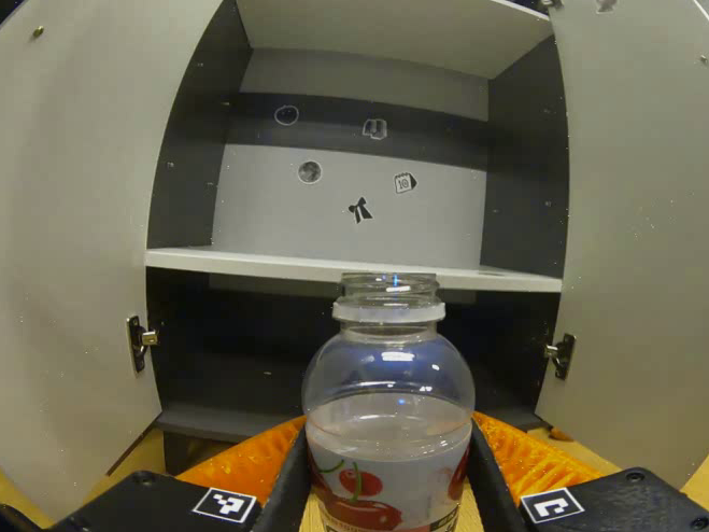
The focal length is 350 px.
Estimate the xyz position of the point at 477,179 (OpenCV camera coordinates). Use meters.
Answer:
(0.211, -0.173, 0.555)

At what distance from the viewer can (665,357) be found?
0.17 m

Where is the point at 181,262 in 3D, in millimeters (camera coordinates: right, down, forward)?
(-150, -3, 271)

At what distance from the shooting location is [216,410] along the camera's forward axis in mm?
325

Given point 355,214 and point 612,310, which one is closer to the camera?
point 612,310

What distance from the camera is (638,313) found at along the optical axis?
0.696 ft

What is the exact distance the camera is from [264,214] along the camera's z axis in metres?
0.52

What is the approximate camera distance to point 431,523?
0.10 m

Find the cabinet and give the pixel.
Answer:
(350, 256)

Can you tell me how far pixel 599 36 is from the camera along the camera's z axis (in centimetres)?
22.2

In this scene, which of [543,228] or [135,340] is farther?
[543,228]

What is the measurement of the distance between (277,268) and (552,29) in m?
0.52

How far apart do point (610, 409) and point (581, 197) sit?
0.804ft

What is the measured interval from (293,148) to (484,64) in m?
0.37

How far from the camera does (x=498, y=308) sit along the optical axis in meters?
0.47

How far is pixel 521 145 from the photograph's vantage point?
43.1 centimetres

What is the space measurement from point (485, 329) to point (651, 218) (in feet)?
1.10

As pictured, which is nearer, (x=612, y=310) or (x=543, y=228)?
(x=612, y=310)
